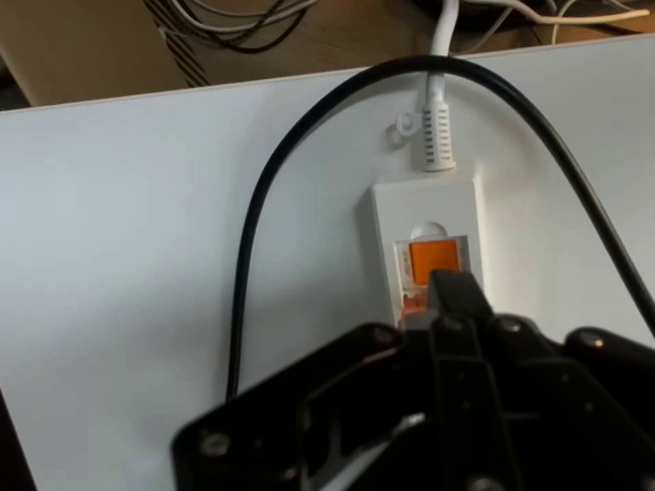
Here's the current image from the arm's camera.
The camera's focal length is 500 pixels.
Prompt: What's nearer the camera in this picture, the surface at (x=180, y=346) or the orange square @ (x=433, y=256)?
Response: the orange square @ (x=433, y=256)

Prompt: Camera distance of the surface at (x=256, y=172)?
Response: 10.8 inches

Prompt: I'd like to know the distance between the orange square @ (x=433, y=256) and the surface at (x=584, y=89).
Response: 4.0 inches

